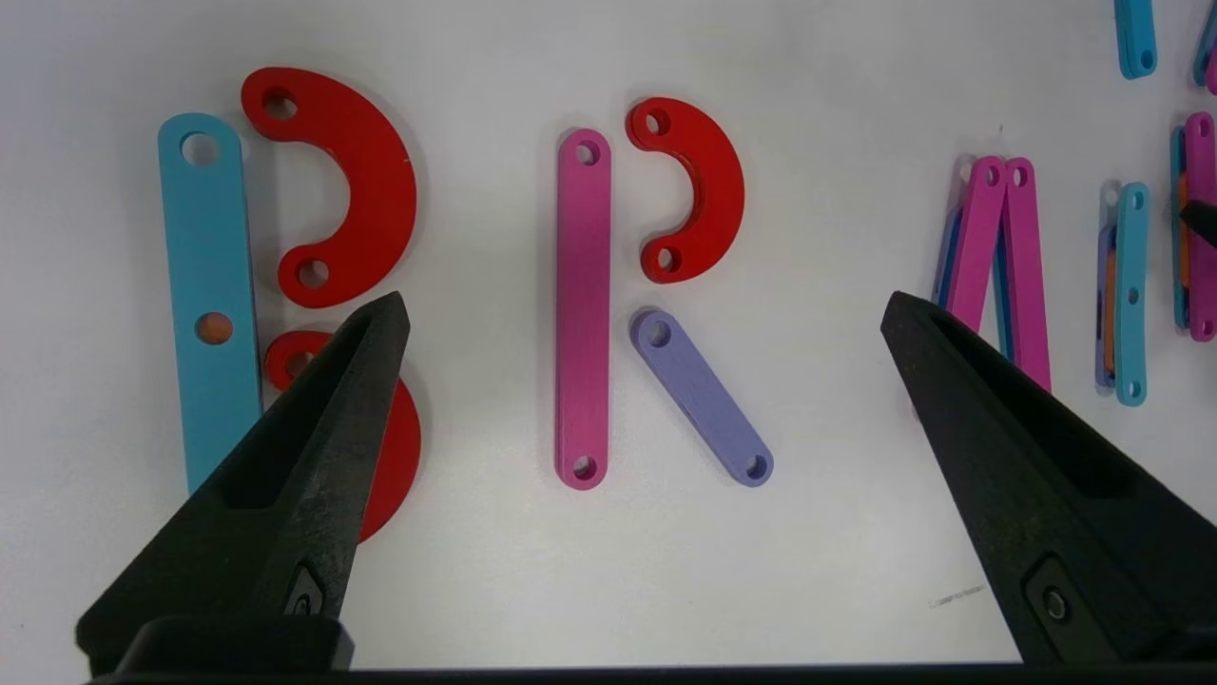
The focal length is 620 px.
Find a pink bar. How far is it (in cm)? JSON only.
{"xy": [585, 174], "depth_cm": 21.9}
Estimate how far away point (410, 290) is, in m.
0.206
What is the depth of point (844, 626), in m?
0.280
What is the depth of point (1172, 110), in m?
0.346
